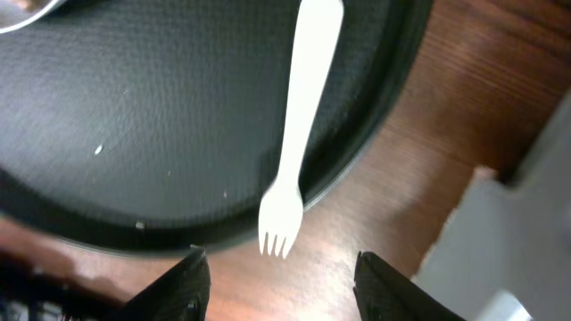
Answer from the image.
Q1. How far sideways must you move the gripper to be aligned with the white fork?
A1. 1.9 centimeters to the right.

Q2. How far sideways must you move the gripper to be aligned with the round tray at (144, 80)?
A2. 8.8 centimeters to the left.

Q3. how far ahead of the gripper tips is the white fork along its axis
A3. 9.6 centimeters.

Q4. Compute the distance along the gripper's forward axis from the finger tips to the round tray.
A4. 11.2 centimeters.

